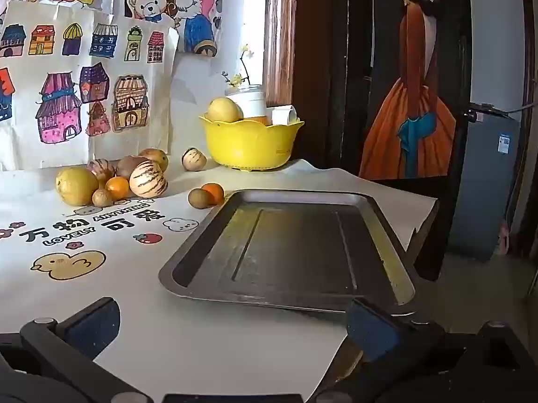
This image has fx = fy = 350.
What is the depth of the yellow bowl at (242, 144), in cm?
68.0
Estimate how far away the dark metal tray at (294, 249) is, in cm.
32.3
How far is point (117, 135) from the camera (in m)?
0.587
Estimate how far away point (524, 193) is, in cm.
172.5
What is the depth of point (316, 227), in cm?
40.4
